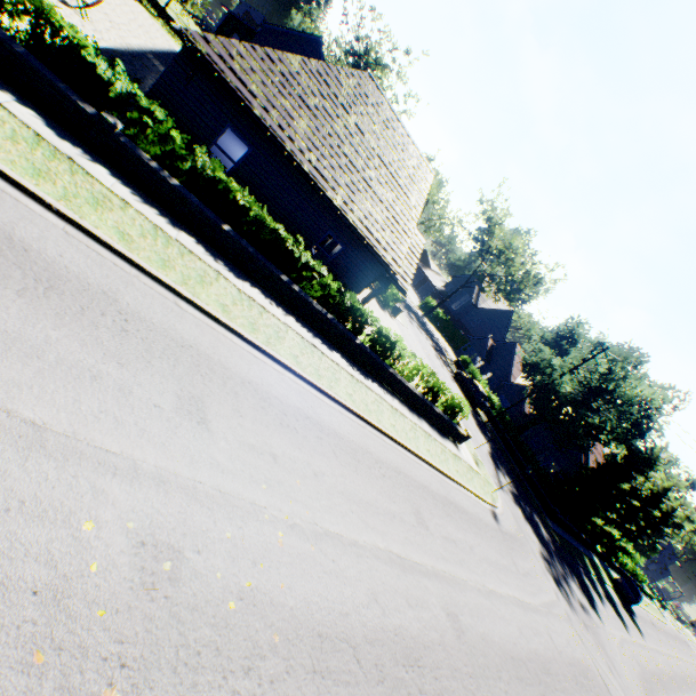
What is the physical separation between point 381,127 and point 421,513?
15822mm

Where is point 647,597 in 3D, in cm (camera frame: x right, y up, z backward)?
(4628, -3843, -5668)

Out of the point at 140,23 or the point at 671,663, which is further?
the point at 671,663

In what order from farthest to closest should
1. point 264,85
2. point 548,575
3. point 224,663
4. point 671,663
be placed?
point 671,663 > point 548,575 > point 264,85 > point 224,663

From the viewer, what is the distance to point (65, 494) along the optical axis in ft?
14.0

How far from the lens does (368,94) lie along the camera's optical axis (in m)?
15.8

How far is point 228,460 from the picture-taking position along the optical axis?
258 inches

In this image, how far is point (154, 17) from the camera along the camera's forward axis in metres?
28.9

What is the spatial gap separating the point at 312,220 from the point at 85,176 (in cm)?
779

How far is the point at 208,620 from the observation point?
4678 mm

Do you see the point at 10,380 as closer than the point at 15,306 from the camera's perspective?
Yes

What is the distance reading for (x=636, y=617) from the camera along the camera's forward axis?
1352 inches

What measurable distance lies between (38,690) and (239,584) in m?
2.40

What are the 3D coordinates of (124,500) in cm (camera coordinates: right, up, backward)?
(-289, -196, -475)

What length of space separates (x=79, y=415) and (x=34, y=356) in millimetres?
1015

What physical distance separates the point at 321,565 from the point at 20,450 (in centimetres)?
505

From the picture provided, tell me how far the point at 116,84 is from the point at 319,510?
11.2m

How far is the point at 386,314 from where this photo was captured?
1141 inches

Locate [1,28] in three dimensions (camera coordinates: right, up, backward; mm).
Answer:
(-7731, 7155, -8131)

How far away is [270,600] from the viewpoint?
218 inches

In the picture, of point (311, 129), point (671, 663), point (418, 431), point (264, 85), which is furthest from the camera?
point (671, 663)

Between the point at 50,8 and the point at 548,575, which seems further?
the point at 548,575

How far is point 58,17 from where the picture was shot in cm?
809
